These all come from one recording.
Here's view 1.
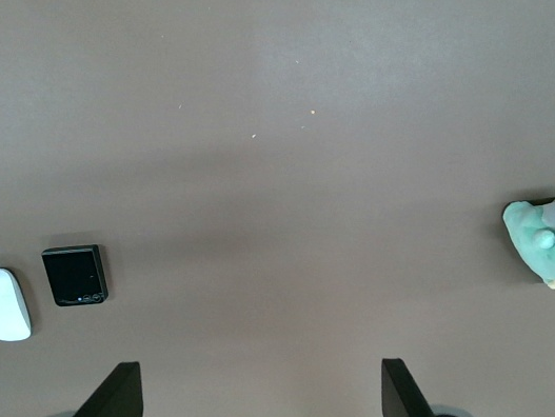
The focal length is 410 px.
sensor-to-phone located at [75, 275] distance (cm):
55.6
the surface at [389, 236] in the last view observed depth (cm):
55.3
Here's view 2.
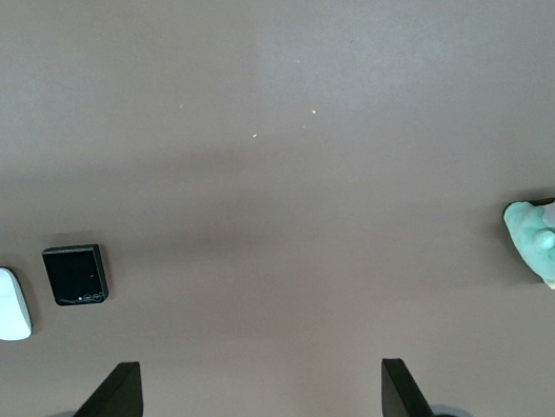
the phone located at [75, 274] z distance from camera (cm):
55.6
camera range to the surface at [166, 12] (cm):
48.8
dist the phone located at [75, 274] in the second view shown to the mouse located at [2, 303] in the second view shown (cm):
10.9
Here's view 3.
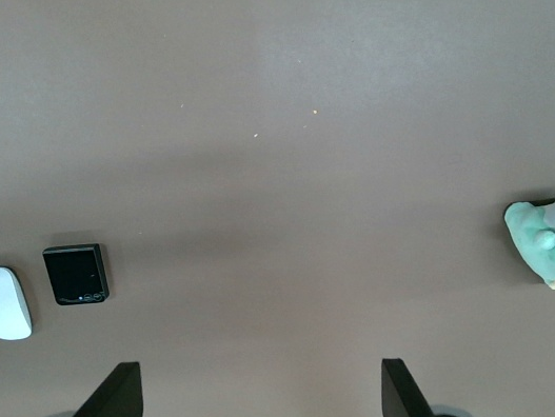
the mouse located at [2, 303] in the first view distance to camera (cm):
55.9
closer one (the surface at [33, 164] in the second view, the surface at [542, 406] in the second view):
surface at [33, 164] in the second view
